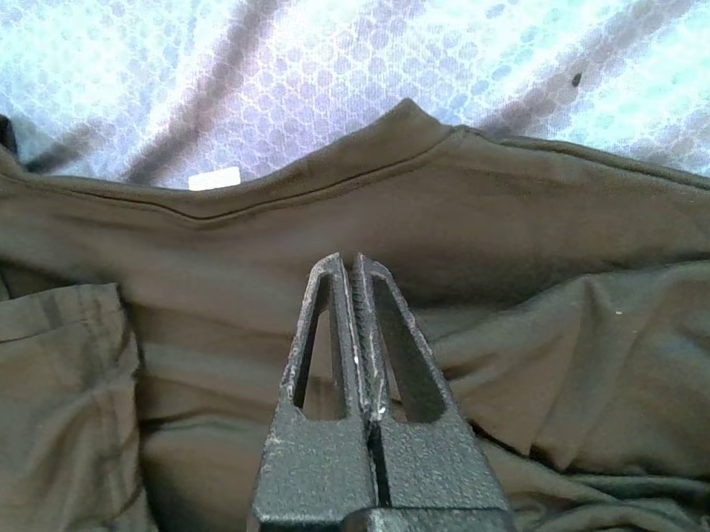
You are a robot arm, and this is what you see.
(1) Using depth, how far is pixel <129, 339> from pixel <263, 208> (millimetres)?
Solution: ~92 millimetres.
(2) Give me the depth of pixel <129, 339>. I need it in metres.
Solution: ~0.215 metres.
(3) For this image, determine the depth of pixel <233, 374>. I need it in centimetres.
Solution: ~20.8 centimetres.
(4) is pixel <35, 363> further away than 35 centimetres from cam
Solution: Nope.
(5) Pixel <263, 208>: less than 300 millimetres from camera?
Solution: Yep.
